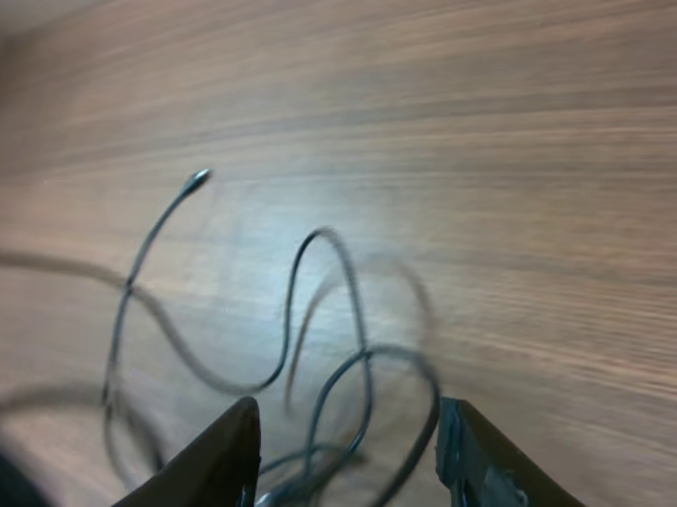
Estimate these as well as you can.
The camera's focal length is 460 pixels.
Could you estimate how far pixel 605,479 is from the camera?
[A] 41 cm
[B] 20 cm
B

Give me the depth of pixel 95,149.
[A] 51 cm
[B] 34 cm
A

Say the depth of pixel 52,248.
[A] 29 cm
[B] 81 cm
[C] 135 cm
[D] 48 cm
D

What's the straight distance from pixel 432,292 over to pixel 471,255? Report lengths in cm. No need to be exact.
3 cm

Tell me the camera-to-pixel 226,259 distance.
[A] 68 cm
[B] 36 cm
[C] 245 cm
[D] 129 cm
B

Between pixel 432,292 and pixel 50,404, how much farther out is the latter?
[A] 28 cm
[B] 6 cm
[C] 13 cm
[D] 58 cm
C

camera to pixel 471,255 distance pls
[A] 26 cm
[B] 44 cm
A

